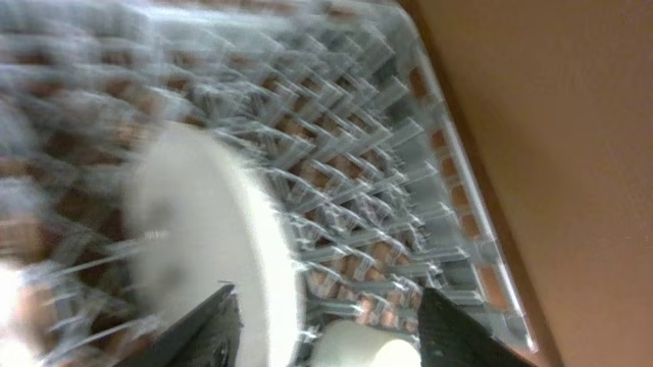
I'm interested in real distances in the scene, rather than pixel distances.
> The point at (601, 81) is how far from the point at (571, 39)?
77 millimetres
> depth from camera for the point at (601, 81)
458 millimetres
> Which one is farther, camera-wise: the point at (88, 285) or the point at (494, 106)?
the point at (494, 106)
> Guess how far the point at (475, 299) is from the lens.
423 millimetres
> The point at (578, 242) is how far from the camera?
506 millimetres
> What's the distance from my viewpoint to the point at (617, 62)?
442 millimetres
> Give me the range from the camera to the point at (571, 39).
483 millimetres
